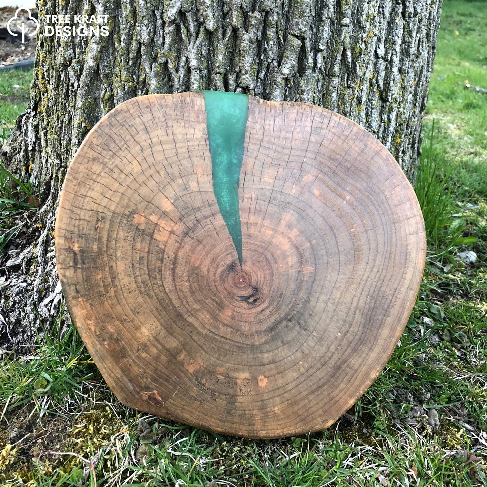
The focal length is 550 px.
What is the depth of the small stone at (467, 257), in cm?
86.8
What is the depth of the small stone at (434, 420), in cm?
59.8
